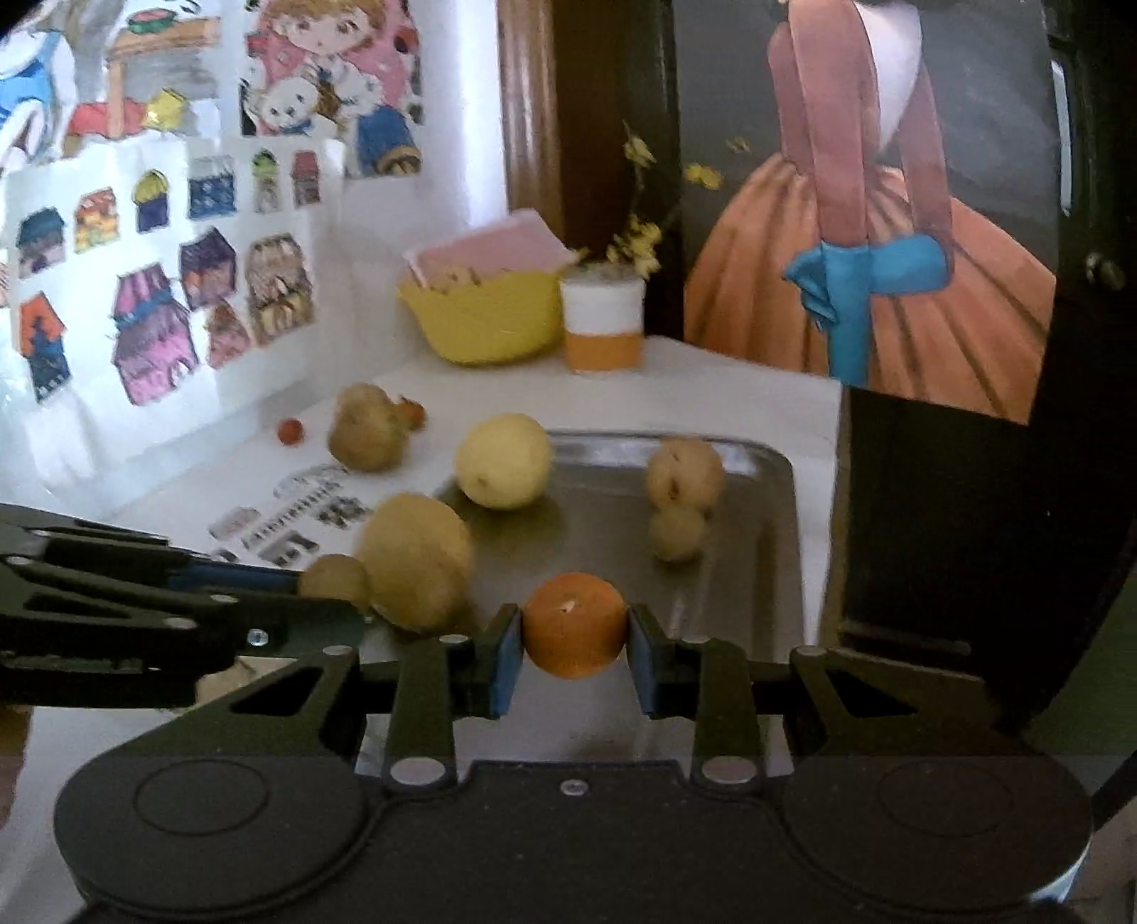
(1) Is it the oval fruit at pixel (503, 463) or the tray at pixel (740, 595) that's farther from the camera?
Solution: The oval fruit, it's more distant.
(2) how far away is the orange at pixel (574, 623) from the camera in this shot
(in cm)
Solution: The camera is 12.5 centimetres from the orange at pixel (574, 623).
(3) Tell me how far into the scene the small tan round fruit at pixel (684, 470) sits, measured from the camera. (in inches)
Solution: 10.8 inches from the camera.
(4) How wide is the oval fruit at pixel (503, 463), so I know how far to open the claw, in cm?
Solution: Roughly 5.5 centimetres.
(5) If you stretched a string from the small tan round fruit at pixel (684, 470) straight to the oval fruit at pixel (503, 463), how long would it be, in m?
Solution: About 0.097 metres.
